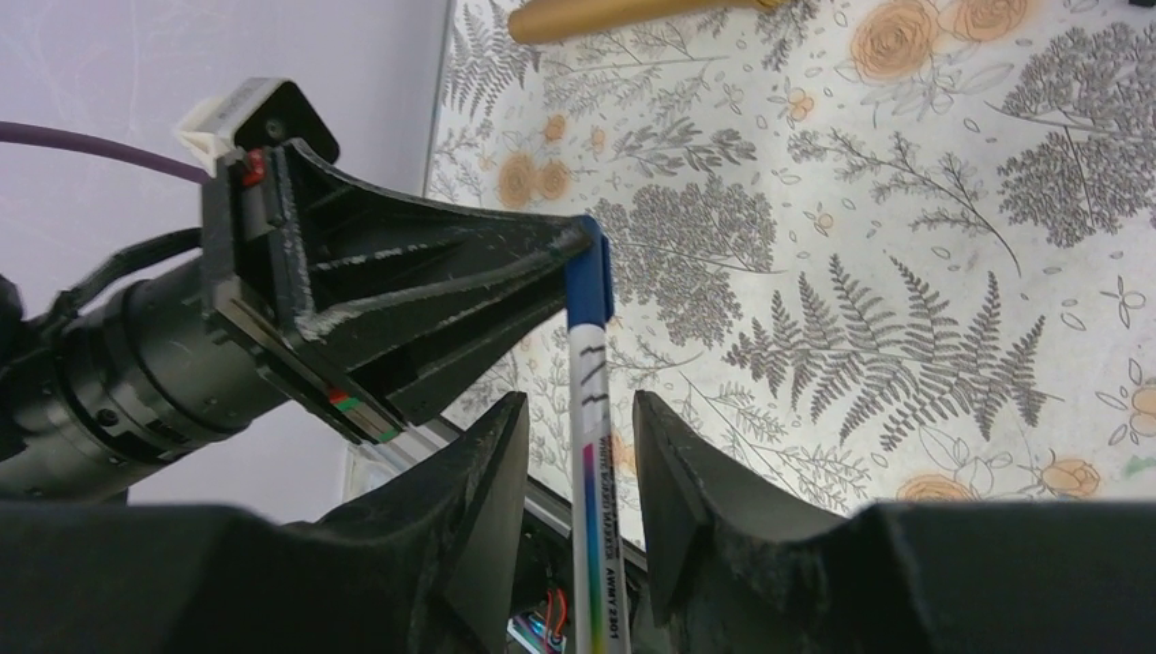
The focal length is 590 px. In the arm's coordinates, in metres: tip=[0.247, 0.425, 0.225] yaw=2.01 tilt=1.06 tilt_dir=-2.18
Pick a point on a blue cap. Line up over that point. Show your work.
Blue cap: at (588, 269)
Spot straight below the gripper: (580, 406)
Error right in the image ≈ -0.014 m
Error up in the image ≈ 0.036 m
Image right, in the arm's axes = (cos(yaw), sin(yaw)) = (cos(2.01), sin(2.01)) = (-0.425, 0.905)
Image up, in the arm's axes = (-sin(yaw), cos(yaw)) = (-0.905, -0.425)
Move = error right · image right + error up · image up = -0.014 · (-0.425, 0.905) + 0.036 · (-0.905, -0.425) = (-0.027, -0.028) m
New position = tip + move = (0.247, 0.425) + (-0.027, -0.028) = (0.220, 0.397) m
Distance to move = √((-0.027)² + (-0.028)²) = 0.039 m
Lined up to begin with (within 0.02 m)? 0.039 ≥ 0.02, so no
